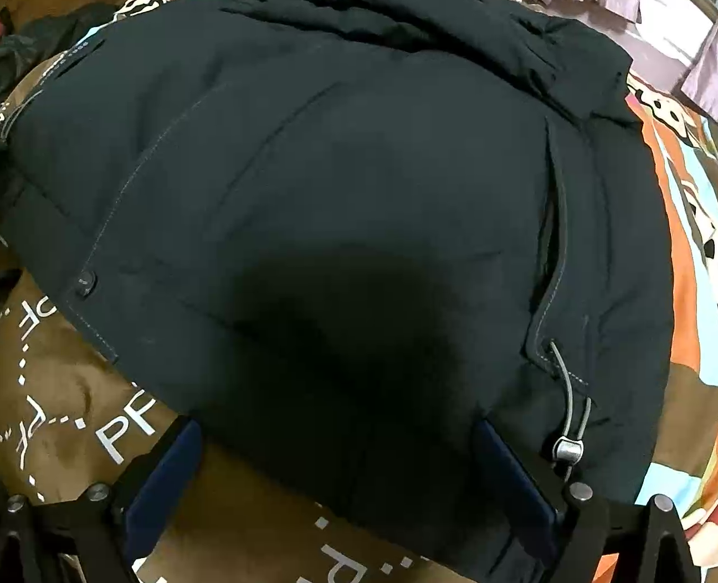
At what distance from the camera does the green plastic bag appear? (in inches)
I can't tell, because I don't see any green plastic bag.
